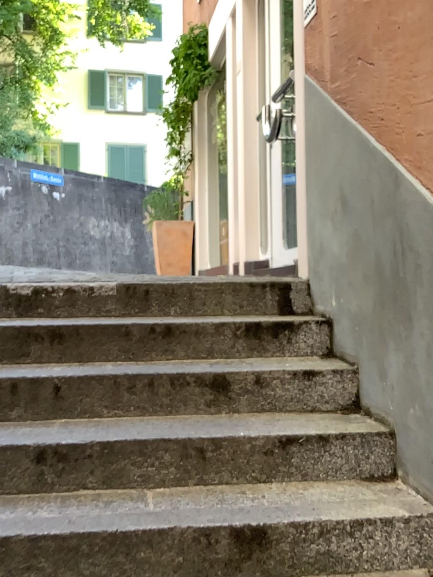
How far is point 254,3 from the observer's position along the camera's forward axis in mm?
4246

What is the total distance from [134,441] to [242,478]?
36 cm

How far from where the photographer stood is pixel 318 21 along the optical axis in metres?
2.93

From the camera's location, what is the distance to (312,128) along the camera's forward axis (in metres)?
3.05

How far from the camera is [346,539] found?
6.25 feet

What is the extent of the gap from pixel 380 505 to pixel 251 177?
117 inches

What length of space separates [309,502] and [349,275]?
0.96 meters

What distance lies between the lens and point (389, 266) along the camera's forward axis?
224 cm

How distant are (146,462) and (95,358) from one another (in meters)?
0.58

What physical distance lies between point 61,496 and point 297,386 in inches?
38.1

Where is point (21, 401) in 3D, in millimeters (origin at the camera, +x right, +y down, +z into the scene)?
(-698, 405, 2359)

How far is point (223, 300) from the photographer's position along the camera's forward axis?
118 inches

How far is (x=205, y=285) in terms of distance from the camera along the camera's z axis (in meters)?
3.09

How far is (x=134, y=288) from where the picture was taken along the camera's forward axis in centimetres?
303

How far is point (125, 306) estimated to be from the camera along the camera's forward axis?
2.93m

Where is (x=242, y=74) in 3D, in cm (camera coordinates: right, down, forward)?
(18, -153, 464)

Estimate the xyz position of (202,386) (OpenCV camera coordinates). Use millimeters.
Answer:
(-53, 365, 2491)

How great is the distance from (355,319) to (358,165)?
583 millimetres
